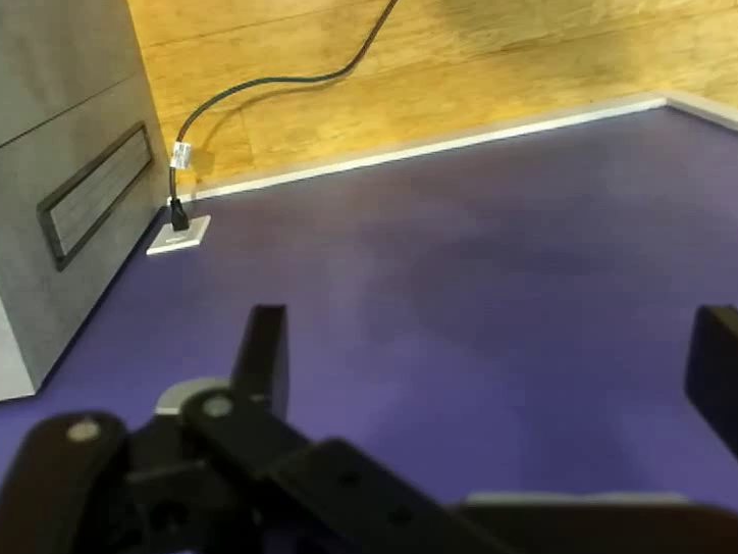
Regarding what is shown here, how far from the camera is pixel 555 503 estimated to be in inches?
3.93

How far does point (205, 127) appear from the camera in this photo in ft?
4.559

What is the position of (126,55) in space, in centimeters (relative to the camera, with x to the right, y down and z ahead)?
(-40.7, -37.2, 123.5)

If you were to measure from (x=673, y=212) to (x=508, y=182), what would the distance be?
28.0 centimetres

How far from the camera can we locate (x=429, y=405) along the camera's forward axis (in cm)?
58.5

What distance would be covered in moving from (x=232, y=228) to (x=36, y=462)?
1.060 metres

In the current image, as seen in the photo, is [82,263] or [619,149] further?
[619,149]

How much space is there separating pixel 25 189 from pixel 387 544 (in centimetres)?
79.3

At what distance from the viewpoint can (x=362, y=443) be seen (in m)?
0.559

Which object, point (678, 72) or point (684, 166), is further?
point (678, 72)

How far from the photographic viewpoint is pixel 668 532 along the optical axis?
94mm

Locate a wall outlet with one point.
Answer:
(182, 239)

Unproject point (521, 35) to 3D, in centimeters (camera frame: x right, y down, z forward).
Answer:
(27.7, -44.1, 135.6)

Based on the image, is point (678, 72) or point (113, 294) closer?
point (113, 294)

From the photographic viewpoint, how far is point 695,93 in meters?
1.413

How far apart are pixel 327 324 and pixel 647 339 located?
302mm

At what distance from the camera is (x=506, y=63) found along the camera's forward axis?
4.505ft

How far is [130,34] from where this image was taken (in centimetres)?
128.9

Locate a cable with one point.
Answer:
(304, 79)
